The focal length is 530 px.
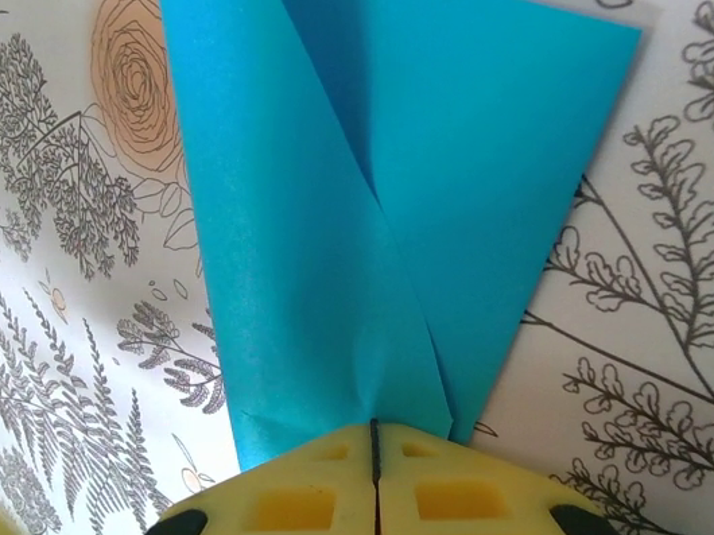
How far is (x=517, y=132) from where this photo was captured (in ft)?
0.207

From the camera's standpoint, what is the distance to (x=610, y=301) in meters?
0.064

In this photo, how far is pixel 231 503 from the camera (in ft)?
0.216

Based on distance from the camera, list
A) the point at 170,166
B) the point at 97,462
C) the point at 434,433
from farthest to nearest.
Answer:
the point at 97,462 > the point at 170,166 > the point at 434,433

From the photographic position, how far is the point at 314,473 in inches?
2.86

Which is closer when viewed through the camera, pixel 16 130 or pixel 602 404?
pixel 602 404

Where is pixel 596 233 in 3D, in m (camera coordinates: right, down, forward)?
(0.029, -0.004, 0.063)

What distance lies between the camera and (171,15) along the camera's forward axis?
82mm

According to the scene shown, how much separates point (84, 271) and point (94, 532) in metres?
0.119

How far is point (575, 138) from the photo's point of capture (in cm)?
6.0

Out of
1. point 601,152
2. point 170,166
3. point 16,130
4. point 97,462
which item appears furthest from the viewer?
point 97,462

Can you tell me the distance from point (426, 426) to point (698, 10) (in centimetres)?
6.6

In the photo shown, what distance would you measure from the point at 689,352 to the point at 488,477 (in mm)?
30

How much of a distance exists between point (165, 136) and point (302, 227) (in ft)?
0.157

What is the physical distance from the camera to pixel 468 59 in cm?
6.4

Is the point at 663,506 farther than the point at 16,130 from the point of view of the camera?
No

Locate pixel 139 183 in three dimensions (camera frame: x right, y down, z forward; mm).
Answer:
(-51, -19, 123)

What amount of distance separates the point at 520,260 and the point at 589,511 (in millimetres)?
31

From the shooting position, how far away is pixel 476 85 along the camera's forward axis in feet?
0.211

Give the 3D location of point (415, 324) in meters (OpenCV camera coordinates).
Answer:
(0.009, 0.008, 0.080)

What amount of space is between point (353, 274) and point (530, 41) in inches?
1.64

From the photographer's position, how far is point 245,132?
0.264 feet
